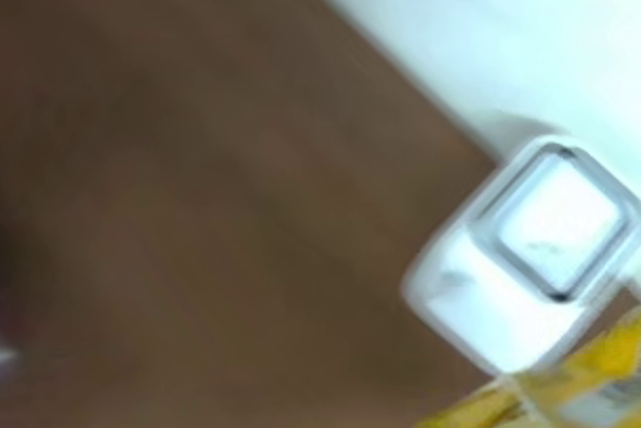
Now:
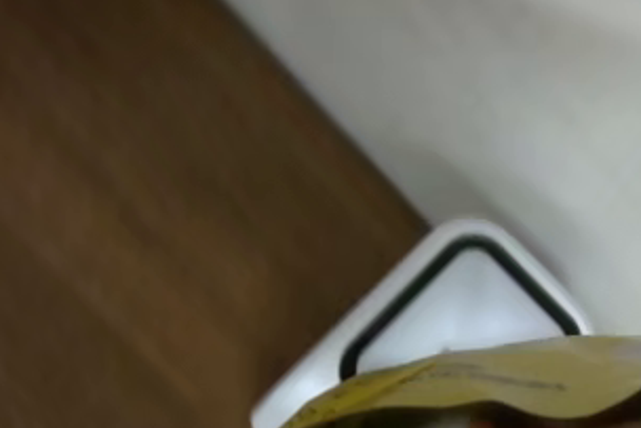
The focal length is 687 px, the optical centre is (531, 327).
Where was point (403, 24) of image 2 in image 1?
[499, 13]
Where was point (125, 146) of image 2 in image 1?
[314, 115]
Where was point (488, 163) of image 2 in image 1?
[561, 105]
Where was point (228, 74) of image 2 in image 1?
[373, 71]
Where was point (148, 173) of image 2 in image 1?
[330, 132]
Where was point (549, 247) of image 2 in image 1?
[608, 161]
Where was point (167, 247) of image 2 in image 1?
[346, 177]
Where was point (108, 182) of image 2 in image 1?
[306, 136]
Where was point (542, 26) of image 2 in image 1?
out of view
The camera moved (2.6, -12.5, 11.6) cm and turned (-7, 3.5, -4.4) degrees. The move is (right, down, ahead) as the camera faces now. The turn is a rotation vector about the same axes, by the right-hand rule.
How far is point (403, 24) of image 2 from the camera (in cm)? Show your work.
Match in image 1: (499, 13)
Lens distortion: small
Corrected for the turn = (499, 13) rotated by (7, -3.5, 4.4) degrees = (483, -100)
Parallax in y = -100 − 24 = -124 px
Pixels from centre = -100 − 327 = -427 px
Depth = (focal length × move down − pixels from centre × move ahead) / parallax = (687 × (-12.5) − (-427) × 11.6) / (-124) = (-8587.5 − (-4953.2)) / (-124) = -3634.3 / (-124) = 29.3 cm
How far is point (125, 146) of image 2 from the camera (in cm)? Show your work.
Match in image 1: (314, 115)
Lens distortion: small
Corrected for the turn = (314, 115) rotated by (7, -3.5, 4.4) degrees = (276, -6)
Parallax in y = -6 − 146 = -152 px
Pixels from centre = -6 − 327 = -333 px
Depth = (focal length × move down − pixels from centre × move ahead) / parallax = (687 × (-12.5) − (-333) × 11.6) / (-152) = (-8587.5 − (-3862.8)) / (-152) = -4724.7 / (-152) = 31.1 cm
